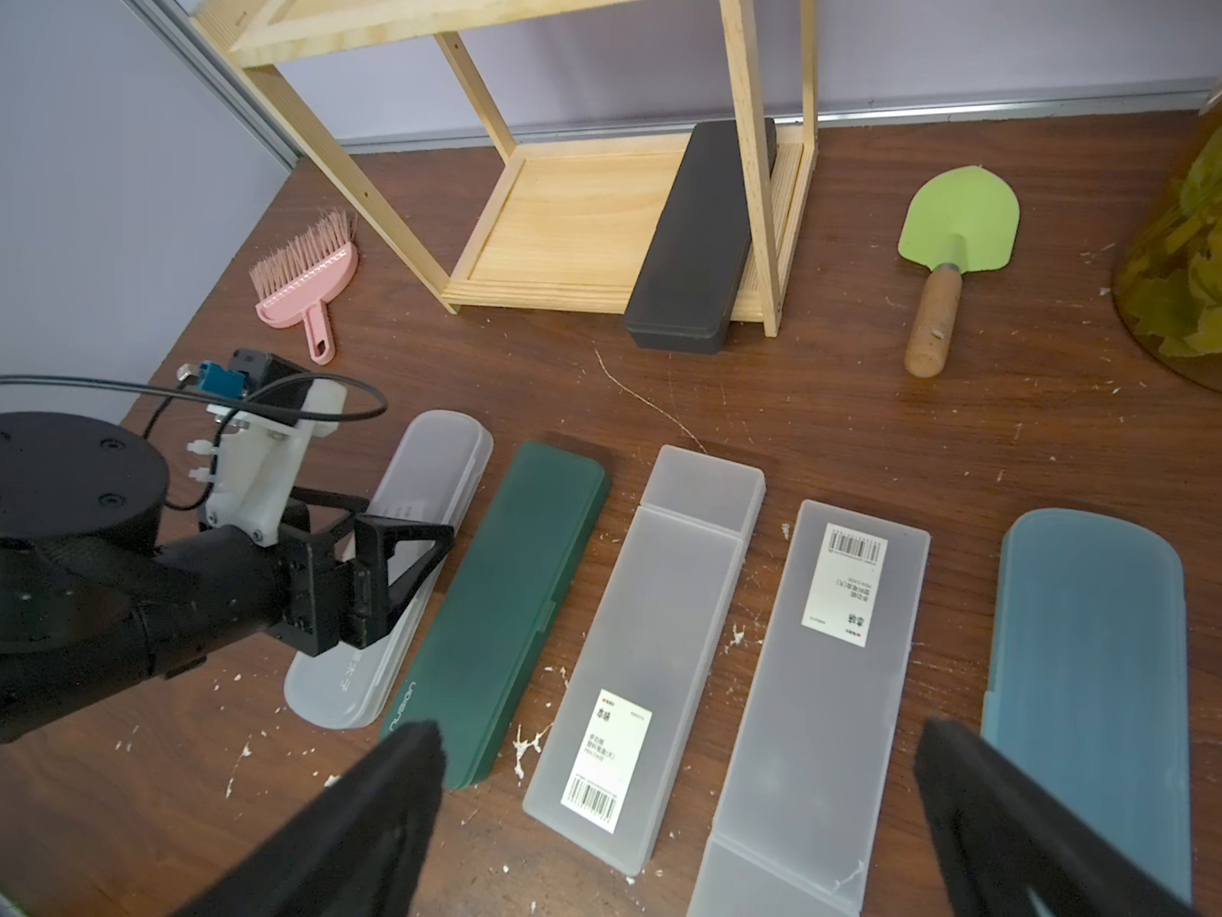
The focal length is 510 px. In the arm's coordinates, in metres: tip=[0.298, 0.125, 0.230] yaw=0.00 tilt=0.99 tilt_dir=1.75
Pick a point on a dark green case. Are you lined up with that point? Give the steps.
Dark green case: at (460, 689)
Where the gripper would land, going straight down: (763, 763)
Gap right in the image ≈ -0.181 m
Gap up in the image ≈ 0.035 m
Image right, in the arm's axes = (cos(yaw), sin(yaw)) = (cos(0.00), sin(0.00)) = (1.000, 0.000)
Image up, in the arm's axes = (-sin(yaw), cos(yaw)) = (0.000, 1.000)
Move = gap right × image right + gap up × image up = -0.181 × (1.000, 0.000) + 0.035 × (0.000, 1.000) = (-0.181, 0.035) m
Goal = tip + move = (0.298, 0.125) + (-0.181, 0.035) = (0.117, 0.160) m
Length of the move = √((-0.181)² + 0.035²) = 0.184 m
Lined up (within 0.02 m)? 0.184 ≥ 0.02, so no
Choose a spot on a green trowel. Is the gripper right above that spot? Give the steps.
Green trowel: at (959, 231)
Where the gripper would land, going straight down: (763, 763)
Gap right in the image ≈ 0.166 m
Gap up in the image ≈ 0.317 m
Image right, in the arm's axes = (cos(yaw), sin(yaw)) = (cos(0.00), sin(0.00)) = (1.000, 0.000)
Image up, in the arm's axes = (-sin(yaw), cos(yaw)) = (0.000, 1.000)
Move = gap right × image right + gap up × image up = 0.166 × (1.000, 0.000) + 0.317 × (0.000, 1.000) = (0.166, 0.317) m
Goal = tip + move = (0.298, 0.125) + (0.166, 0.317) = (0.464, 0.442) m
Length of the move = √(0.166² + 0.317²) = 0.358 m
Lined up (within 0.02 m)? 0.358 ≥ 0.02, so no
